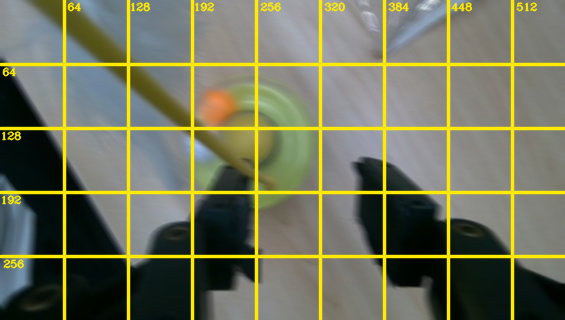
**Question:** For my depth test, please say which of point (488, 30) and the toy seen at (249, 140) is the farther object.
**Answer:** point (488, 30)

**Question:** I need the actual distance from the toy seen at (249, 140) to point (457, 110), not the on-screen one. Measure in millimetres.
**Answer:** 199

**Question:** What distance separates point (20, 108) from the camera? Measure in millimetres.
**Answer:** 224

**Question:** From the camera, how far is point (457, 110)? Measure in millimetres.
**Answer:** 260

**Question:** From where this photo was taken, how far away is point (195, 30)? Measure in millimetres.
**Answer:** 239

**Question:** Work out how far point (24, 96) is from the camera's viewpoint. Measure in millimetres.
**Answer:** 225

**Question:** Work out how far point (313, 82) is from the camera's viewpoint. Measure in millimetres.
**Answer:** 247

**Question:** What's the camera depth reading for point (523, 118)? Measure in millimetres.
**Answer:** 267

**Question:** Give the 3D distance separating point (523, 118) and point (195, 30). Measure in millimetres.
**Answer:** 305

